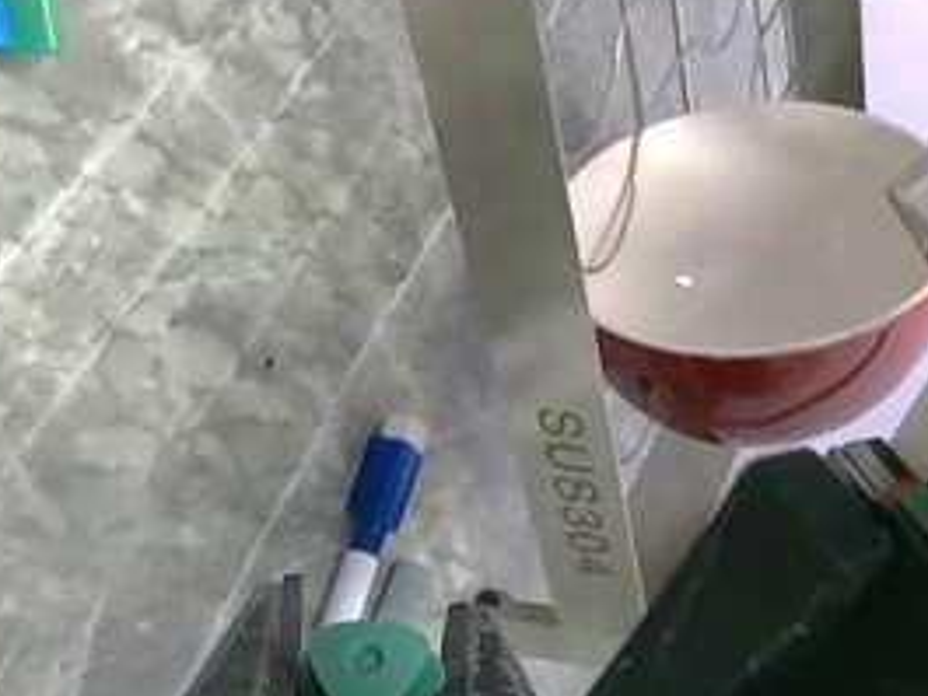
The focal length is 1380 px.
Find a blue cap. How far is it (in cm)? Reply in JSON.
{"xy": [386, 480], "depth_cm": 37.1}
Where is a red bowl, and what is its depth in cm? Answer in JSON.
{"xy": [768, 299], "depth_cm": 40.6}
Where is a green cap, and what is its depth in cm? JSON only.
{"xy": [369, 690], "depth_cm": 11.1}
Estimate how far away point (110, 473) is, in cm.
28.3
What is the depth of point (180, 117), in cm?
29.1
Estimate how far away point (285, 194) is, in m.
0.329
